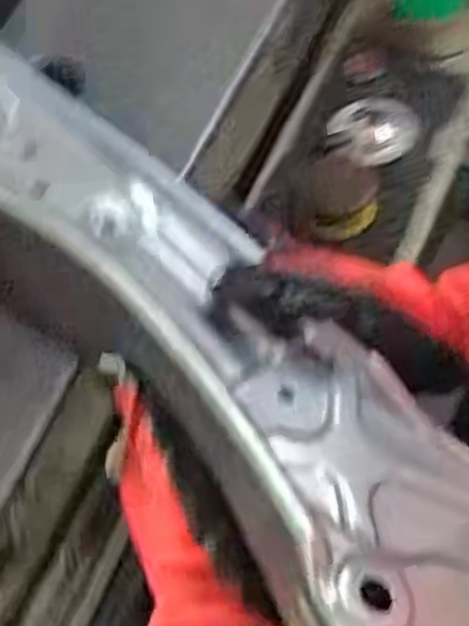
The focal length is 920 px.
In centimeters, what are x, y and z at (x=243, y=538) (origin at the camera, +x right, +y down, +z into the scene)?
(0.3, 9.2, 37.9)

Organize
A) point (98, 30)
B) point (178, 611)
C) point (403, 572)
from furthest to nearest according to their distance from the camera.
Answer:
point (98, 30) → point (178, 611) → point (403, 572)

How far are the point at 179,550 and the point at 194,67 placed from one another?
2.413ft

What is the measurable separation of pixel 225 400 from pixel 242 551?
0.070 metres

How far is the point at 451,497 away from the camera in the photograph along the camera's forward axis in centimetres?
35.9

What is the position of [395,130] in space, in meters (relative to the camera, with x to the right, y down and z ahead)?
(0.131, -0.149, 0.753)

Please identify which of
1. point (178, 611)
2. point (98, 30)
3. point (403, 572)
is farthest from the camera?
point (98, 30)

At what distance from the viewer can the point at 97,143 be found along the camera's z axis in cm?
39.6

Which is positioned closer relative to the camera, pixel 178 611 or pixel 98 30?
pixel 178 611

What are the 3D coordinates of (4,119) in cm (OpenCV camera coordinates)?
(-10.1, -8.5, 39.8)

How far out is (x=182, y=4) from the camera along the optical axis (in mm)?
947

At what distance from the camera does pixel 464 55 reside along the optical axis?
0.805 metres

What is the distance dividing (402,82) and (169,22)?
287 millimetres

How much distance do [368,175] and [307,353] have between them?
0.383 meters

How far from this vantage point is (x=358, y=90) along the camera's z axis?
793mm

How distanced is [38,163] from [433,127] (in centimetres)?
45.8

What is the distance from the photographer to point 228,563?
37.0cm

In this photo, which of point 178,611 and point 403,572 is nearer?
point 403,572

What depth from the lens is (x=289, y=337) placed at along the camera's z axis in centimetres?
37.9

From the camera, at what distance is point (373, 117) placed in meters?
0.764

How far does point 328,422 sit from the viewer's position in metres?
0.360

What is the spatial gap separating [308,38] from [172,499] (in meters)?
0.552
